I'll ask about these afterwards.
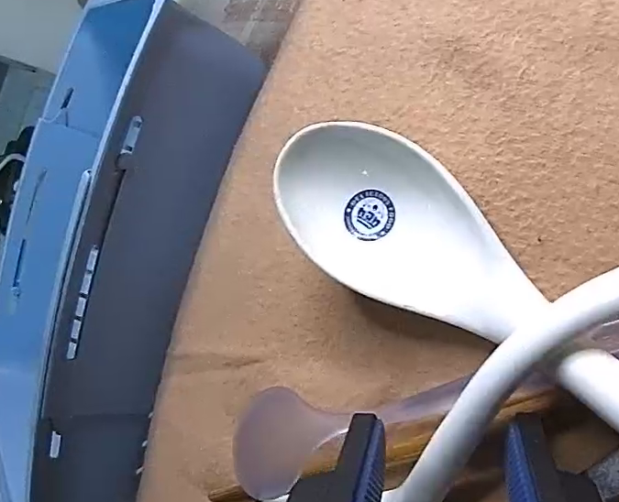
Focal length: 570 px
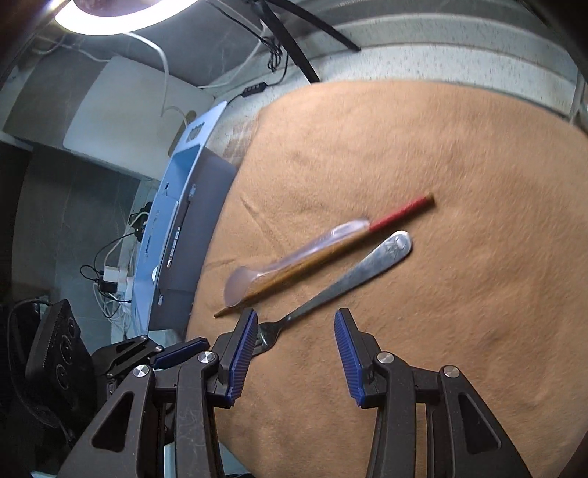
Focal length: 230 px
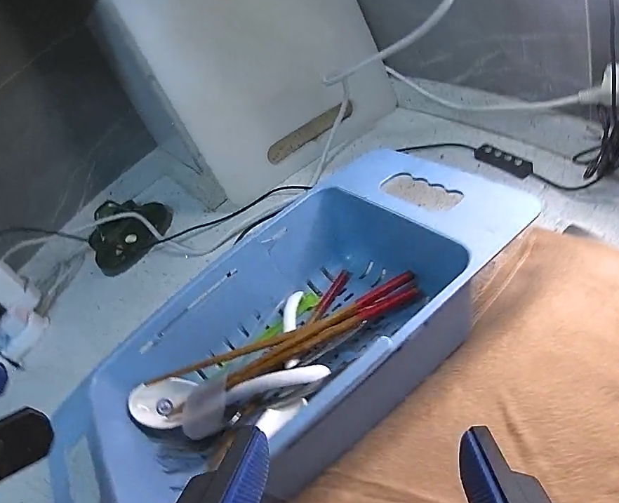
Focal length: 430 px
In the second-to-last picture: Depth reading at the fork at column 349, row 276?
5.8 inches
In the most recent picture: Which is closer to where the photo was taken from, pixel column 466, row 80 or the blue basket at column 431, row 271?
The blue basket at column 431, row 271
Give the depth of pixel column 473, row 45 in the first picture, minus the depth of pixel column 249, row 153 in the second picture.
-3.6 inches
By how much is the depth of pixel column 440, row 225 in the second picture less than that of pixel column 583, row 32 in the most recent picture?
7.6 inches
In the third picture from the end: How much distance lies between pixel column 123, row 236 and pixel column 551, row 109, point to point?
6.7 inches
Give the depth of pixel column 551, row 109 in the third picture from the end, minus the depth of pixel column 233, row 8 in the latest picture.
-12.5 inches
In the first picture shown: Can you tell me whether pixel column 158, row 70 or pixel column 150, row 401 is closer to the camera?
Pixel column 158, row 70
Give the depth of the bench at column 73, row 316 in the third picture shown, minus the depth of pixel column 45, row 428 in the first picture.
12.4 inches
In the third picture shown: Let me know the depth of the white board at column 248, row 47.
18.7 inches
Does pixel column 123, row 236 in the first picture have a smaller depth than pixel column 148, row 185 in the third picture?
Yes
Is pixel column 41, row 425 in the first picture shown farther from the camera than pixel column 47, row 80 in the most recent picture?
No
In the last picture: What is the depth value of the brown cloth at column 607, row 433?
6.9 inches
